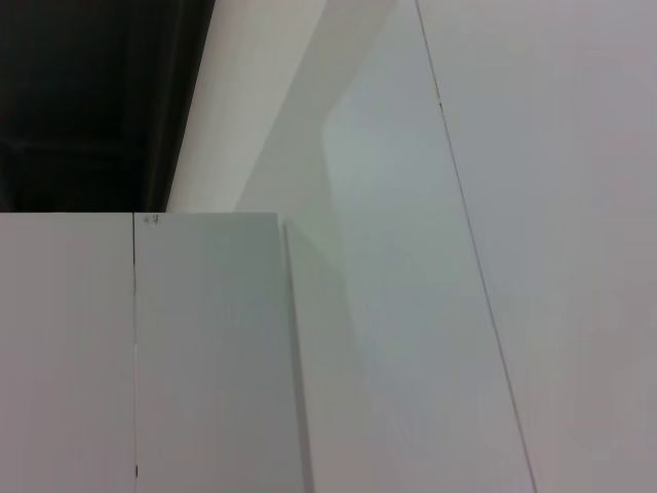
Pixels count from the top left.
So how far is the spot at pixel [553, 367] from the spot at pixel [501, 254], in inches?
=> That's roughly 5.5 in.
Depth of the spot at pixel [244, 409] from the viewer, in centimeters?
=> The spot at pixel [244, 409] sits about 131.7 cm away.
